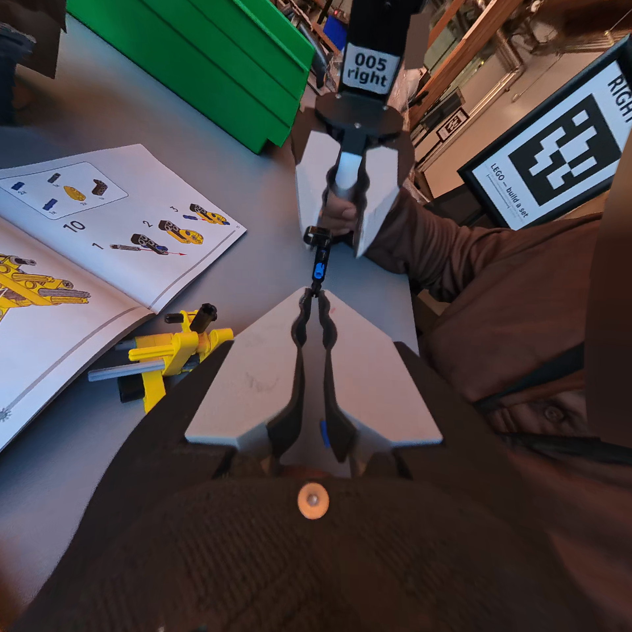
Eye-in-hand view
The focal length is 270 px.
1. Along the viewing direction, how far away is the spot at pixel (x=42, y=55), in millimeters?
approximately 171 millimeters
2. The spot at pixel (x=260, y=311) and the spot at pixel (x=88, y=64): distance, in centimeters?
approximately 26.1 centimeters
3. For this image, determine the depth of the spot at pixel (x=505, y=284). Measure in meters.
approximately 0.300 meters
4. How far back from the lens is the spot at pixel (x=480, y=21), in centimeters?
approximately 239.7 centimeters
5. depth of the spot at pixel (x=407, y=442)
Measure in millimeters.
approximately 64 millimeters
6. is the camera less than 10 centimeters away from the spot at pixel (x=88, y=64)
no
